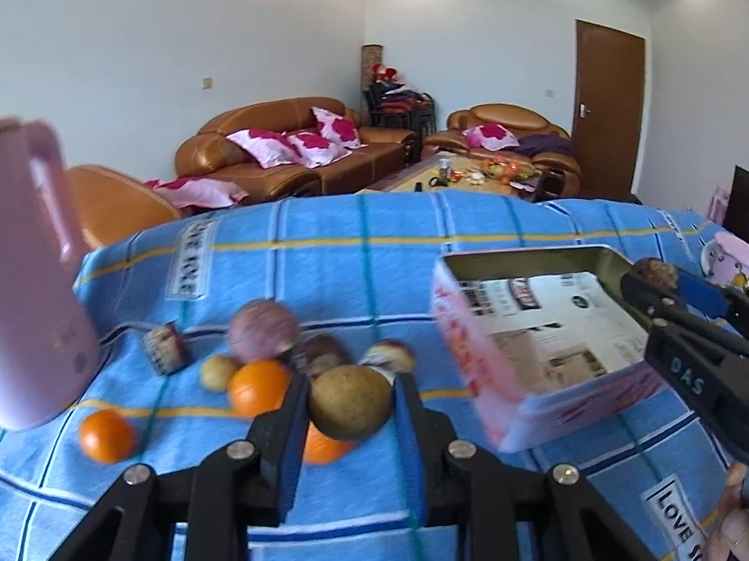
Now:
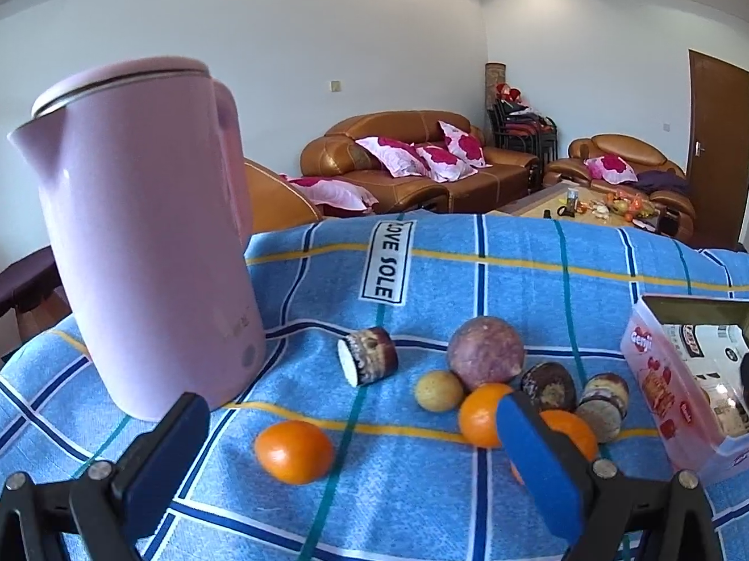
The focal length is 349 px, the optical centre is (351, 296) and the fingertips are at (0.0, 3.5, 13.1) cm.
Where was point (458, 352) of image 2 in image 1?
[232, 335]
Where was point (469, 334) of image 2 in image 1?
[238, 317]
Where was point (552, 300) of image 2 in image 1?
[350, 272]
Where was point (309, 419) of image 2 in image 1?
[120, 409]
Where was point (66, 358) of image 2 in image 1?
out of view
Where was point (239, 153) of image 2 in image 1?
[64, 183]
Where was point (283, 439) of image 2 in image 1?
[92, 426]
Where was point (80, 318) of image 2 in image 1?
out of view
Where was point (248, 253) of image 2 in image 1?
[86, 270]
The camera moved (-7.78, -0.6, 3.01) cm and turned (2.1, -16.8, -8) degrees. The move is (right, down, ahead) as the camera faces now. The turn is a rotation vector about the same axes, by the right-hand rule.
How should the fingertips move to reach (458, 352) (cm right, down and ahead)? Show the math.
In image 1: (232, 335)
Lens distortion: too large to triangulate
Depth by eye ≈ 19.5 cm
Right of the camera ≈ 6.3 cm
Down from the camera ≈ 3.3 cm
From the fingertips = (right, down, depth) - fingertips = (6.3, 3.3, 19.5) - (0.0, 3.5, 13.1) = (6.3, -0.2, 6.4) cm
Would the fingertips close on that exact spot? no
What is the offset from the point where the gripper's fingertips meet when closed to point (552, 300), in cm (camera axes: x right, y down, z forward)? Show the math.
In image 1: (350, 272)
Lens distortion: too large to triangulate
Depth by eye ≈ 25.0 cm
Right of the camera ≈ 16.4 cm
Down from the camera ≈ 0.3 cm
From the fingertips = (right, down, depth) - fingertips = (16.4, 0.3, 25.0) - (0.0, 3.5, 13.1) = (16.4, -3.2, 11.9) cm
Would the fingertips close on that exact spot? no
